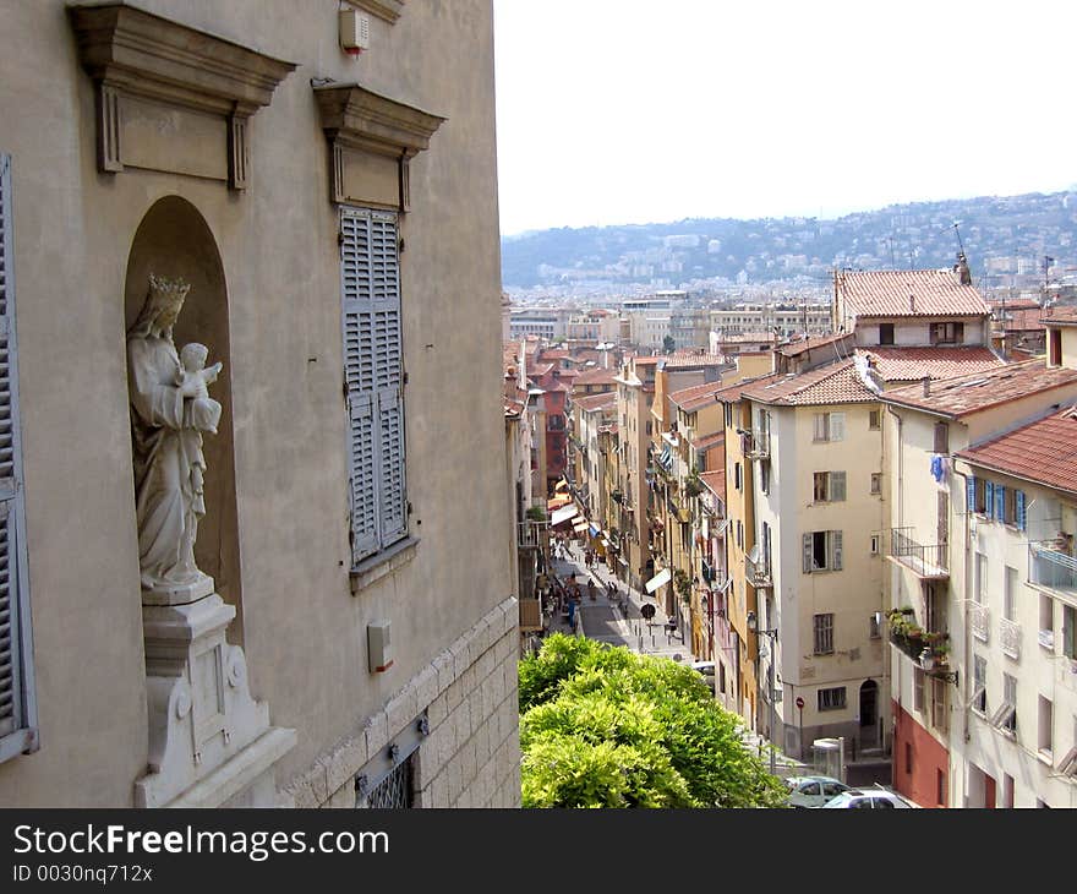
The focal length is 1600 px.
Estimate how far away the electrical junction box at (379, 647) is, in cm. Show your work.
Endpoints: (377, 622), (381, 673)
Physical size ~ 31.7 cm
Apparent size = sqrt((381 - 377)**2 + (673 - 622)**2) = 51 px
Distance from the camera = focal length * physical size / apparent size = 1600 * 31.7 / 51 = 994.5 cm
